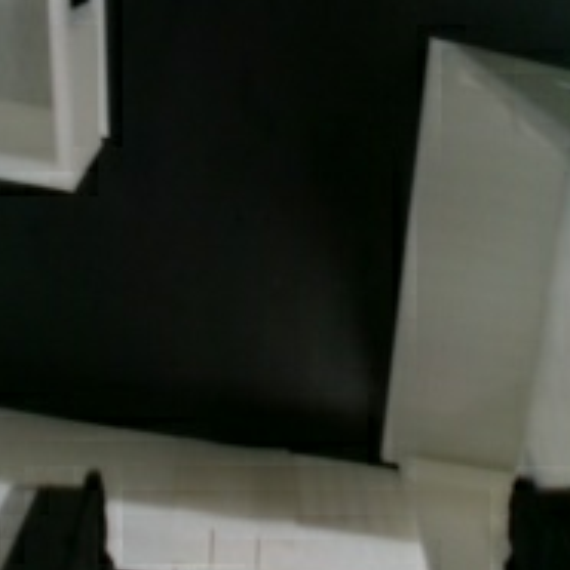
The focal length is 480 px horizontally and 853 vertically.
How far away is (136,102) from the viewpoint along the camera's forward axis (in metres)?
0.236

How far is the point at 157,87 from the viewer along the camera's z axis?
0.236 metres

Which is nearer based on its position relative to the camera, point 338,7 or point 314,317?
point 338,7

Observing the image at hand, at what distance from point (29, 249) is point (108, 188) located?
4.7cm

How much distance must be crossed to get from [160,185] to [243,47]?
0.191 feet

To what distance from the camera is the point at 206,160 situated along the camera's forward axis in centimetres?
24.5

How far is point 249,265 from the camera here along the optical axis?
257 millimetres

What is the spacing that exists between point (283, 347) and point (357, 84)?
0.088 m

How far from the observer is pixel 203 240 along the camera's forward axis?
0.253 m

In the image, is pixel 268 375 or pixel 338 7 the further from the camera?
pixel 268 375

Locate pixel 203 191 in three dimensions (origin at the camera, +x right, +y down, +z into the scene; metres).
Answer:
(-0.042, -0.027, 0.248)

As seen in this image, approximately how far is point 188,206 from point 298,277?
6.2cm

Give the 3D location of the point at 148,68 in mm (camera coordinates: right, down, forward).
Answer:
(-66, -59, 234)

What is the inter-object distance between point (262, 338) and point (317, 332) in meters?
0.030

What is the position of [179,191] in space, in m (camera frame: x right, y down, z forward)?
(-0.054, -0.027, 0.247)

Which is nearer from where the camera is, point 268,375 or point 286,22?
point 286,22

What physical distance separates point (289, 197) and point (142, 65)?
0.267 ft

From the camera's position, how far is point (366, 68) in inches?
9.38

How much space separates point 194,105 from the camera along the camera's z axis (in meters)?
0.238

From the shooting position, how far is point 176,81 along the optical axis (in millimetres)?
236

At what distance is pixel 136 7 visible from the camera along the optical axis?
0.227 m
